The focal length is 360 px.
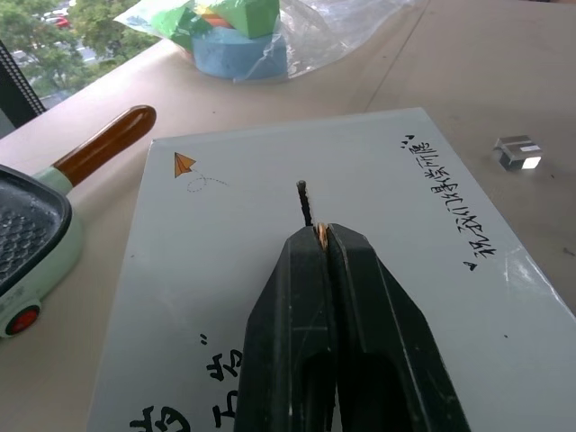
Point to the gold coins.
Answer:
[322, 238]

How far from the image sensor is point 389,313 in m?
0.063

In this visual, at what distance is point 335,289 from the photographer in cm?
7.2

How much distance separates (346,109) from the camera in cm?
42.2

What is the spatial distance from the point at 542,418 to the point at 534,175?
307 millimetres

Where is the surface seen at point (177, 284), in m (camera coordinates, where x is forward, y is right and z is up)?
(0.106, -0.033, -0.020)

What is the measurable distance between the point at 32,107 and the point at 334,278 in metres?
0.828

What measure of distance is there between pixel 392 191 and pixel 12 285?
0.255 meters

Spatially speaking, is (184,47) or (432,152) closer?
(432,152)

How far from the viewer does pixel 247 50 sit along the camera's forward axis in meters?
0.465

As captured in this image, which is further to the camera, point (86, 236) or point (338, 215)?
point (86, 236)

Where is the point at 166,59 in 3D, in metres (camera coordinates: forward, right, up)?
(0.546, -0.189, 0.244)

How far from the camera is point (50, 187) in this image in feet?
0.964

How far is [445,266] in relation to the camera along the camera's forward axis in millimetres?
110

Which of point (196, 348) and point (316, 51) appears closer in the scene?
point (196, 348)

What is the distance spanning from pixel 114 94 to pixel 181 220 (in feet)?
1.471

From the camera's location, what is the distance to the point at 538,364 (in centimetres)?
8.9

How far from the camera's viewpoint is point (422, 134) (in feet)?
0.493
